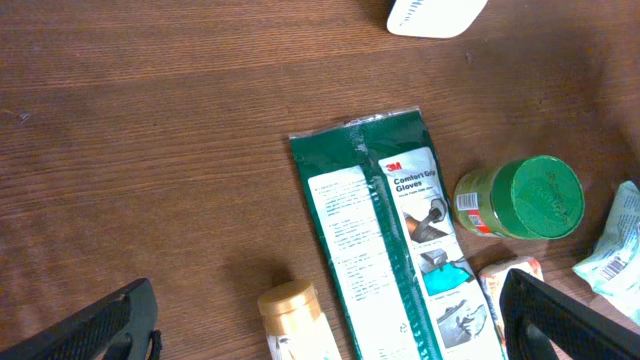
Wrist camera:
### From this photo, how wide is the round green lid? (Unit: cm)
Roughly 7 cm.

